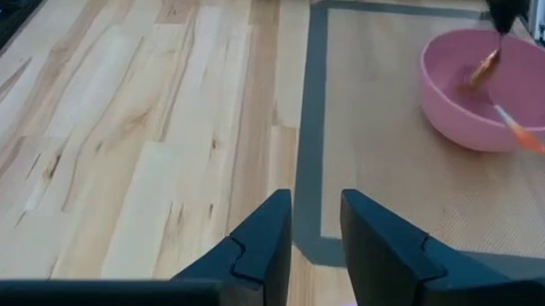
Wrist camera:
(1) Tell me the sideways distance I'd have to cover to line up with the pink bowl @ (531, 87). Give it in centimeters. Round it.
Solution: 26 centimetres right to line up with the pink bowl @ (531, 87).
(2) How far is it, along the gripper's heading, from the fingertips to the pink bowl @ (531, 87)? Give it in centimeters. Round it.
Solution: Roughly 30 centimetres ahead of the tips.
